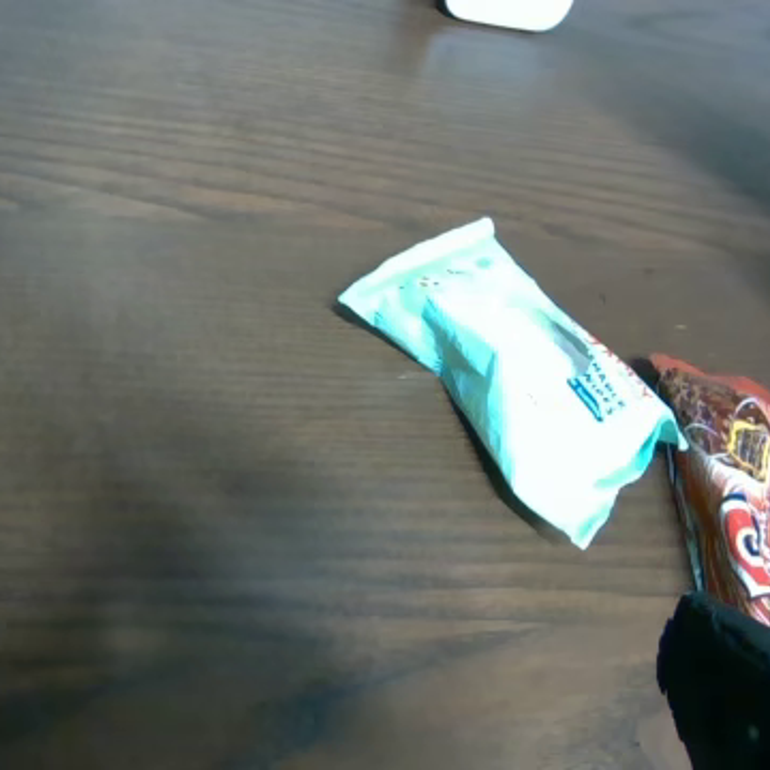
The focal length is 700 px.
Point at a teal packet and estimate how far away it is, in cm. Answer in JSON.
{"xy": [567, 416], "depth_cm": 22.9}
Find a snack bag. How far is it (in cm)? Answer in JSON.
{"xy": [726, 405], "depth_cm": 25.4}
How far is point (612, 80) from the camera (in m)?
0.445
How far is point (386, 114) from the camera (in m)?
0.368
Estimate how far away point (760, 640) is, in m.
0.076
